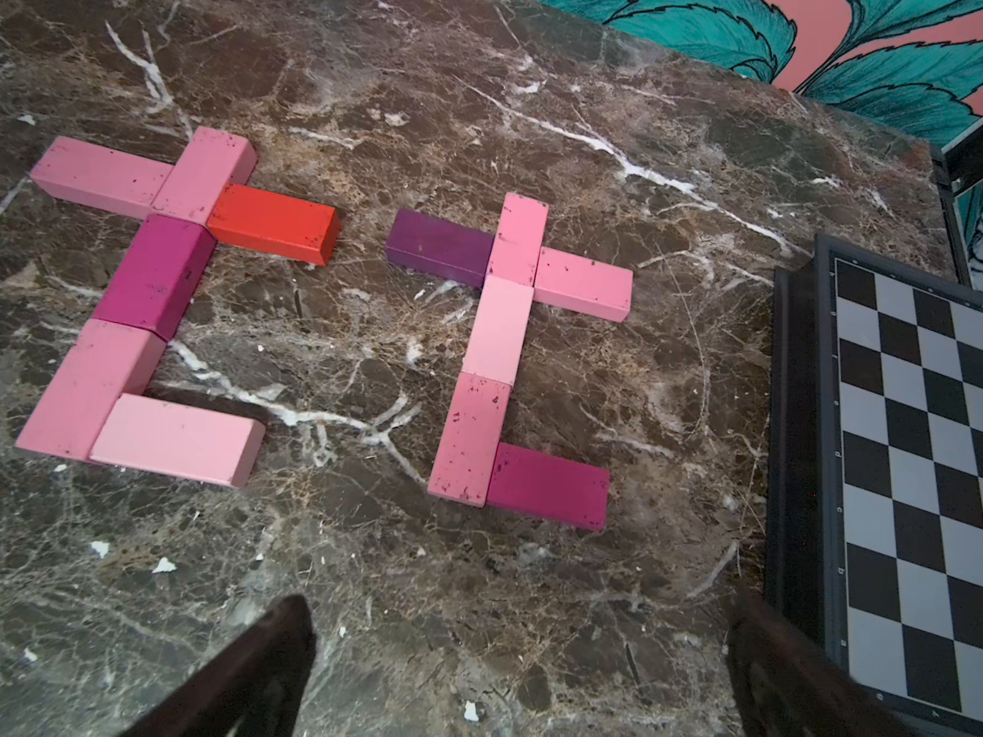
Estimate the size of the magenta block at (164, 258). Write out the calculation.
Real size: about 5.9 cm
Opposite edges: (133, 326), (182, 220)
Apparent size = sqrt((182 - 133)^2 + (326 - 220)^2) = 117 px
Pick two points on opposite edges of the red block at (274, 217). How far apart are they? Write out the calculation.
Real size: about 3.2 cm
Opposite edges: (266, 252), (280, 194)
Apparent size = sqrt((280 - 266)^2 + (252 - 194)^2) = 60 px
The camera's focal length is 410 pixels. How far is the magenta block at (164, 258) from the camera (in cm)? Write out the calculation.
Depth = focal length * real size / apparent size = 410 * 5.9 / 117 = 20.7 cm
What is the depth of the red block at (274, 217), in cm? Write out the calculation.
Depth = focal length * real size / apparent size = 410 * 3.2 / 60 = 21.9 cm
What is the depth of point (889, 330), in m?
0.252
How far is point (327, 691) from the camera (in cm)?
17.9
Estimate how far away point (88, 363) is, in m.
0.191
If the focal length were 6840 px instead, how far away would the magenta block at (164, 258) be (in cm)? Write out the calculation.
Depth = focal length * real size / apparent size = 6840 * 5.9 / 117 = 344.9 cm
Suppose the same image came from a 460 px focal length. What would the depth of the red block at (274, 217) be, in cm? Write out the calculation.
Depth = focal length * real size / apparent size = 460 * 3.2 / 60 = 24.5 cm
